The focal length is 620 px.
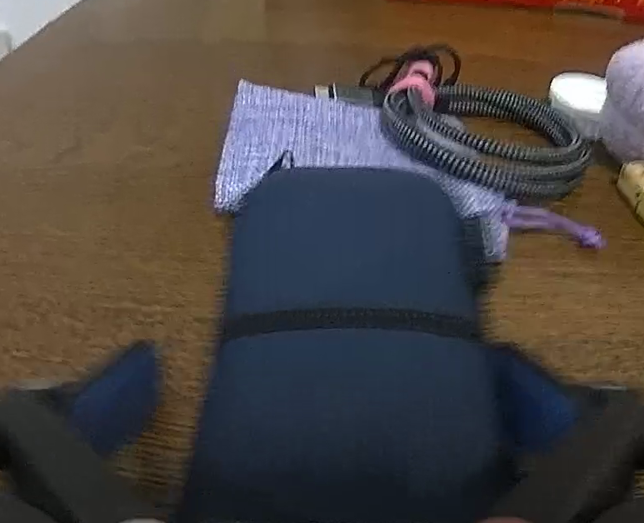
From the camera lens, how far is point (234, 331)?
5.52 inches

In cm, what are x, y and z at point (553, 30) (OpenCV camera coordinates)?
(16.4, -16.0, 39.4)

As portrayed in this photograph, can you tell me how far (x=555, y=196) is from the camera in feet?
0.749

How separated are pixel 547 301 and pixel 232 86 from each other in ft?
0.662

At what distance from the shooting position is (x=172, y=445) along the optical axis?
5.94 inches

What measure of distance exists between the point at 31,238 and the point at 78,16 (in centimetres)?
27.9

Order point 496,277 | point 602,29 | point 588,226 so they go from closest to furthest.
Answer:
point 496,277, point 588,226, point 602,29

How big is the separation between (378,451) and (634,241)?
149 mm

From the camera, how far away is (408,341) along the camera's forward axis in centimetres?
13.6

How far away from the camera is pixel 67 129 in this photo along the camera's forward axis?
0.280 metres

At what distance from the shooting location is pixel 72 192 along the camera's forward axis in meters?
0.237

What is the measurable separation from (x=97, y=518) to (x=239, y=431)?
2.29 inches

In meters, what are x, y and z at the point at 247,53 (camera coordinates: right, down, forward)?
(-0.045, -0.122, 0.351)

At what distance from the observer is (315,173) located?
18.7 cm

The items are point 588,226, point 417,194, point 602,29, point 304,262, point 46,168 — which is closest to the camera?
point 304,262

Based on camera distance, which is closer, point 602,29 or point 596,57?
point 596,57

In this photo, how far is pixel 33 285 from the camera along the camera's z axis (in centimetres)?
19.5

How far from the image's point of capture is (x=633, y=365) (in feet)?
0.554

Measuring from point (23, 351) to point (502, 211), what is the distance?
166 mm

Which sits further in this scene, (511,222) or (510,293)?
(511,222)

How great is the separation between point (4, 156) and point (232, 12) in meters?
0.217

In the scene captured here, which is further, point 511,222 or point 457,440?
point 511,222

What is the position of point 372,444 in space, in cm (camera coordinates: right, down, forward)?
(1.0, 3.6, 11.8)
